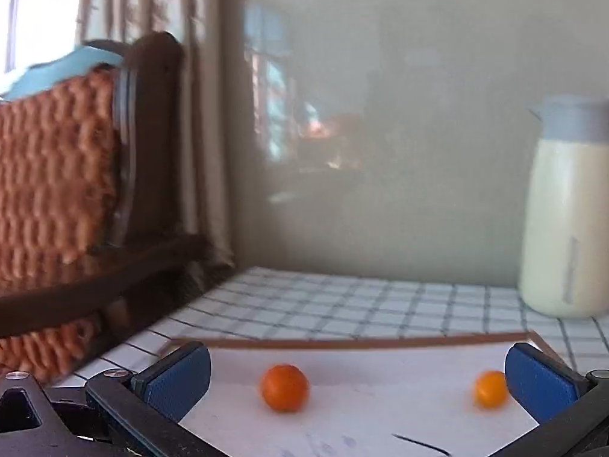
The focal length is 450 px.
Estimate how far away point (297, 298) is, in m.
0.622
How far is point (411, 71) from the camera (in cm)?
66.2
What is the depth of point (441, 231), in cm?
69.7
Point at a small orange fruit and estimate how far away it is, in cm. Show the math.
Location: (284, 388)
Endpoints: (259, 388), (309, 388)
Apparent size = 309 - 259 = 50 px
Actual size ≈ 4.1 cm
Distance = focal length * actual size / apparent size = 450 * 4.1 / 50 = 36.9 cm
